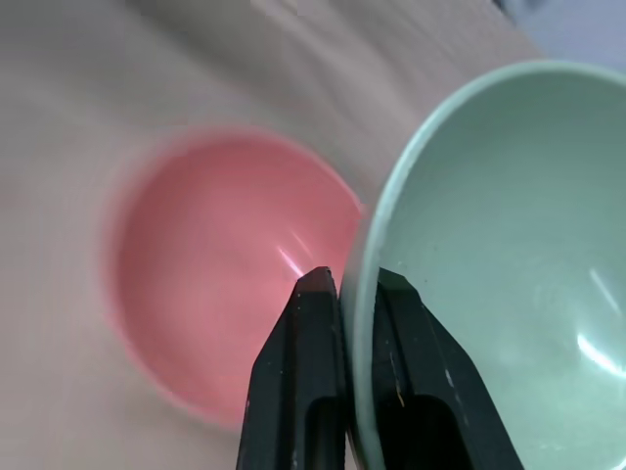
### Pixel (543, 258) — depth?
5.0 inches

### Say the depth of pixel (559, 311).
5.2 inches

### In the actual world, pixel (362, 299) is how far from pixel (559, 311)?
4.0 inches

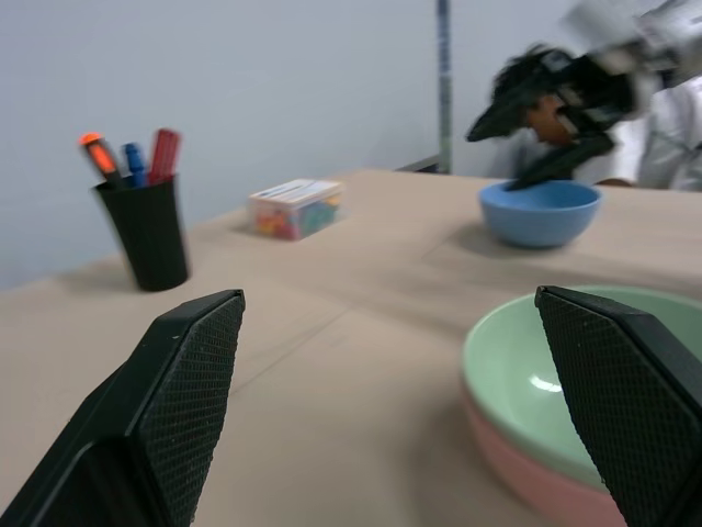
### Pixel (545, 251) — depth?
18.7 inches

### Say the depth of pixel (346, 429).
10.5 inches

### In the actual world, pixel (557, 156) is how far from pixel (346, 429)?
10.3 inches

